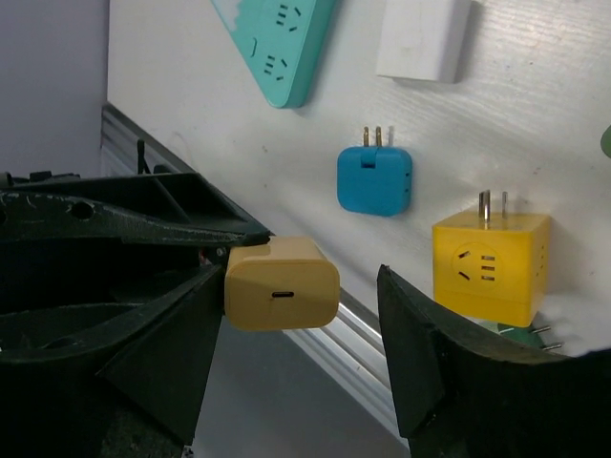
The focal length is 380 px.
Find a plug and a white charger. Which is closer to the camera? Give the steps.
Plug: pixel (374, 174), depth ≈ 31.2 cm
White charger: pixel (423, 31), depth ≈ 24.8 cm
Compare the depths: 24.8 < 31.2
Closer to the camera: white charger
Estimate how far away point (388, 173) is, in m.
0.30
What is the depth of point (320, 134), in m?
0.36
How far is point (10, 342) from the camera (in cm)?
16.6
